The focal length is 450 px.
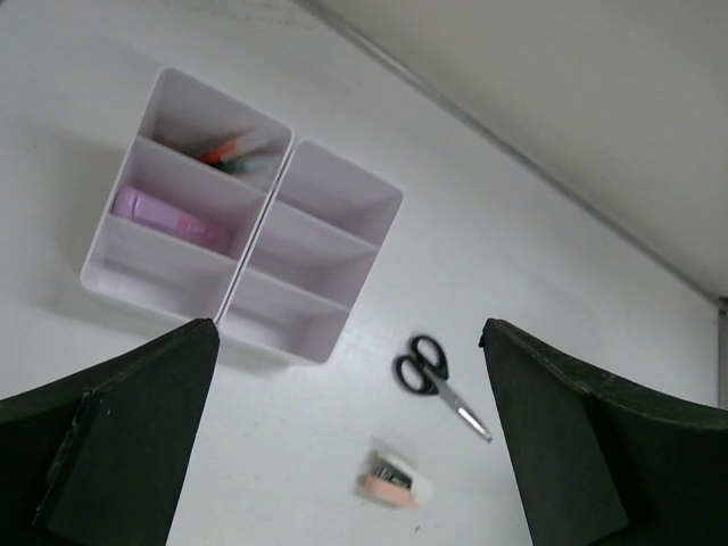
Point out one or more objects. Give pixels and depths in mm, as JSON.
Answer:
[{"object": "purple highlighter", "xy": [171, 218], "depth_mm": 330}]

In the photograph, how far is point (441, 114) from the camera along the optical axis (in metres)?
0.581

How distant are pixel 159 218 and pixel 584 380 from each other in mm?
308

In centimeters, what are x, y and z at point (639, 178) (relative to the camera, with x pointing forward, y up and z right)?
(63.2, 14.5, 39.1)

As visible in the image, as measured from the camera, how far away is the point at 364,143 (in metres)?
0.513

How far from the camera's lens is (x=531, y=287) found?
1.968ft

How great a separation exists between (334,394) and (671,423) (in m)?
0.397

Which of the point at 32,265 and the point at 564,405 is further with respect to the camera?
the point at 32,265

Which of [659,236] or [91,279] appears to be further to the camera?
[659,236]

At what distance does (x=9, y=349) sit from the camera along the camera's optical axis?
32.5 centimetres

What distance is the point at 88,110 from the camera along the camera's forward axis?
14.99 inches

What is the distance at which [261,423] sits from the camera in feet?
1.315

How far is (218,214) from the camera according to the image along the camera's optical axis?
36.5cm

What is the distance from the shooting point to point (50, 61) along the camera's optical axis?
37.4 cm

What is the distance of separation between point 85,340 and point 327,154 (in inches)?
9.45

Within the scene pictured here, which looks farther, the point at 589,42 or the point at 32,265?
the point at 589,42

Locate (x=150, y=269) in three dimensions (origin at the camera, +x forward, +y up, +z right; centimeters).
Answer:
(37.3, 0.9, -18.2)

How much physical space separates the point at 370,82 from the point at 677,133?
38.4 centimetres
